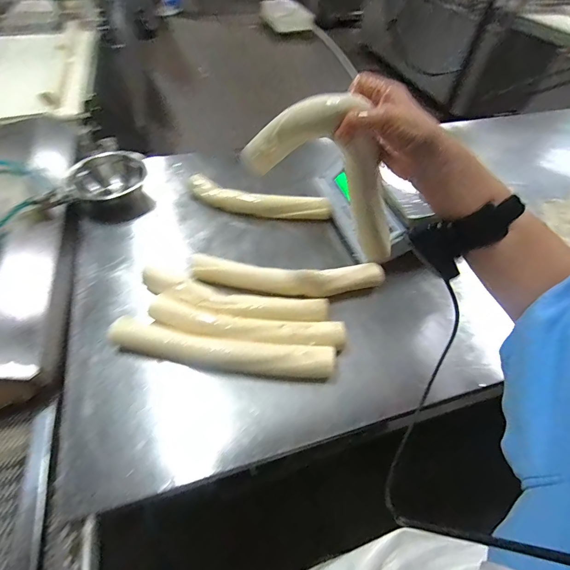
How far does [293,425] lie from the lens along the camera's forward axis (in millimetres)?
486

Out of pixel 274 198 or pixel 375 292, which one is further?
pixel 274 198

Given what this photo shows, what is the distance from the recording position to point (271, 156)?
431 millimetres

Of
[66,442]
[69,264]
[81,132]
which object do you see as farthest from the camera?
[81,132]

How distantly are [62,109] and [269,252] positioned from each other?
814mm

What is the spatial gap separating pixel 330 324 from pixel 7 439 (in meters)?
0.49

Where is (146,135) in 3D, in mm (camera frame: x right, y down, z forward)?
(-750, -813, 1816)

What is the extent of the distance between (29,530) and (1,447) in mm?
121

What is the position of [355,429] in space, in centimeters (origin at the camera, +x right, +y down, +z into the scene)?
(10.4, 21.5, 49.7)

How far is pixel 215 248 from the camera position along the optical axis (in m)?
0.69

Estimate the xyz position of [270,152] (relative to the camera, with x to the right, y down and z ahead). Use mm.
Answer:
(-19, -169, 425)

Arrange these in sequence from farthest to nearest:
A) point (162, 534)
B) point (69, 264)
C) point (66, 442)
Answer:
1. point (162, 534)
2. point (69, 264)
3. point (66, 442)

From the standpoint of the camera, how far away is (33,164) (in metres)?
0.80

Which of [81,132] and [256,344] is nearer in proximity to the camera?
[256,344]

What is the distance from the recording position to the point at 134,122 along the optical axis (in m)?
1.72

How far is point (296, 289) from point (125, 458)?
356 mm

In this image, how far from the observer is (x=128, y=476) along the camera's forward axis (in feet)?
1.44

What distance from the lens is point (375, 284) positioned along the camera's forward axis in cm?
61.4

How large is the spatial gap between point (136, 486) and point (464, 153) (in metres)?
0.54

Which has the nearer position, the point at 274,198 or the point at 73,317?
the point at 73,317

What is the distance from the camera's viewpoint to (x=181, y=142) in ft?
7.34

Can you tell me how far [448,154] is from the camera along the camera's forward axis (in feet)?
1.03

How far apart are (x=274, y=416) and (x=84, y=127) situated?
931 mm
